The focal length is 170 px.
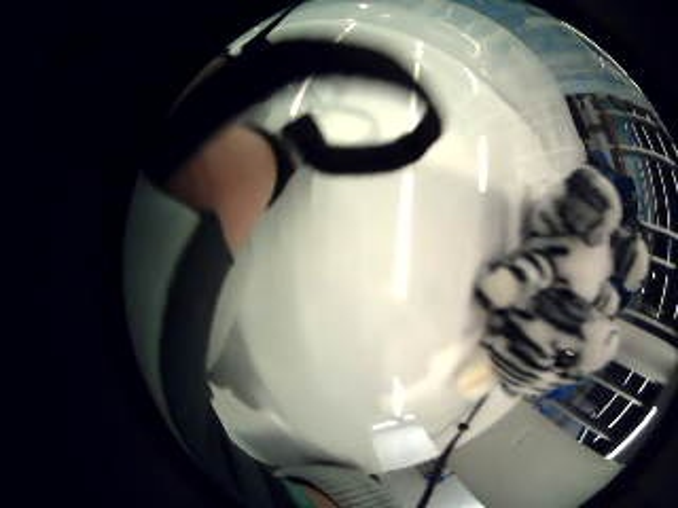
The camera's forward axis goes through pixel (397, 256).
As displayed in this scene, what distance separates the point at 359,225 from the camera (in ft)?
0.25

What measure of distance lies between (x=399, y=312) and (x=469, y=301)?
1.74 inches

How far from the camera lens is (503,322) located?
0.319ft

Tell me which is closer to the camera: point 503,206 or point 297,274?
point 297,274

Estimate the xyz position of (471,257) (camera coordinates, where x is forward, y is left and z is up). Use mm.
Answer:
(95, -43, -1)

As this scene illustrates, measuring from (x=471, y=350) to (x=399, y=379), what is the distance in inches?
2.16

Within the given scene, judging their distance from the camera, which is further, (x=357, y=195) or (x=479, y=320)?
(x=479, y=320)

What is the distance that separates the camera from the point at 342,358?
3.13 inches

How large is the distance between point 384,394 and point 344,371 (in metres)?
0.04

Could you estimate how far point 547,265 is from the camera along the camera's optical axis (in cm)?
7.6

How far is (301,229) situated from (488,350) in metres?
0.14

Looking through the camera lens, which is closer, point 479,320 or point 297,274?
point 297,274

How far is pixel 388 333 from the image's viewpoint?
0.09 meters

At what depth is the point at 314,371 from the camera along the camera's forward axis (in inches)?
2.98

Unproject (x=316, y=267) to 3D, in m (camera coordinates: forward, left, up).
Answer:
(0.072, 0.036, -0.005)

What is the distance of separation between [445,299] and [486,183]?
0.248 ft

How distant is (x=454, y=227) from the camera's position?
8.9 centimetres

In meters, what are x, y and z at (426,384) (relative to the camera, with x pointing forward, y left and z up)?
(0.099, -0.021, -0.090)

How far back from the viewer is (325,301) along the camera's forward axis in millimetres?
75

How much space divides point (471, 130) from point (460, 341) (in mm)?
140

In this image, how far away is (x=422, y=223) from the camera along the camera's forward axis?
0.274ft
